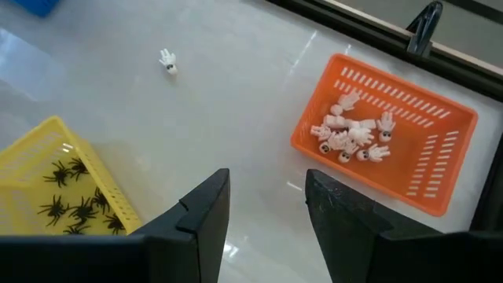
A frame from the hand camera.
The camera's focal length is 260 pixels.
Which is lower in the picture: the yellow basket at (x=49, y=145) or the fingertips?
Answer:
the fingertips
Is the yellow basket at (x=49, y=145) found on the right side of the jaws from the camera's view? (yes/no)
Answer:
no
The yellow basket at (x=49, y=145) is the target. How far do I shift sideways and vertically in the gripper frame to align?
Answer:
left by 23.5 cm, then down by 4.9 cm
